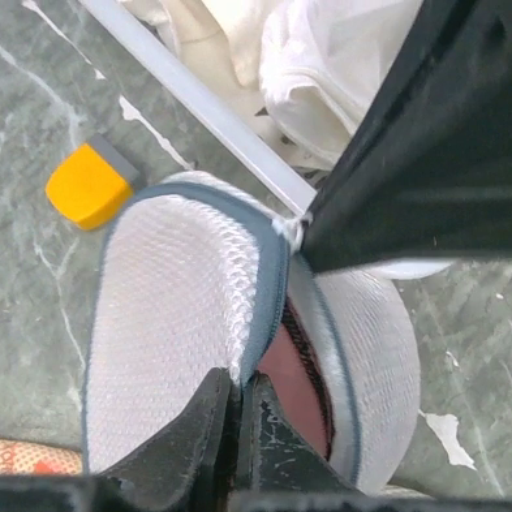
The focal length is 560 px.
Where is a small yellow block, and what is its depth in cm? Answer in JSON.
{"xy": [90, 188], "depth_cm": 34.6}
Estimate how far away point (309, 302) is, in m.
0.17
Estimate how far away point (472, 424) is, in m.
0.32
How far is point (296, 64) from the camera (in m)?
0.28
